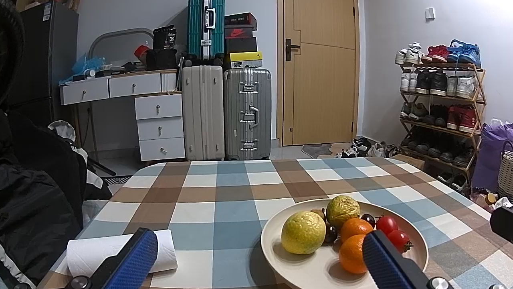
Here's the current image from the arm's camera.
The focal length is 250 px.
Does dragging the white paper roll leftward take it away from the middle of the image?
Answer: yes
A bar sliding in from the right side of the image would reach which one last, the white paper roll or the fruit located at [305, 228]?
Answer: the white paper roll
